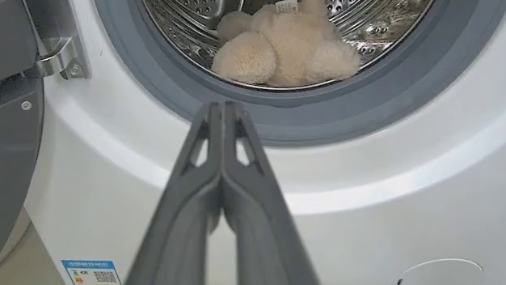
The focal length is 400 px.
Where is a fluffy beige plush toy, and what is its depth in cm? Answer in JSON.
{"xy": [283, 50], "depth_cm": 50.2}
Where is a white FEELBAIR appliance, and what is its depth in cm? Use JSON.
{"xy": [433, 154], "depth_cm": 40.9}
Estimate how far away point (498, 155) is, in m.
0.379
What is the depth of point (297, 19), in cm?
50.4
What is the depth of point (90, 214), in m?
0.454
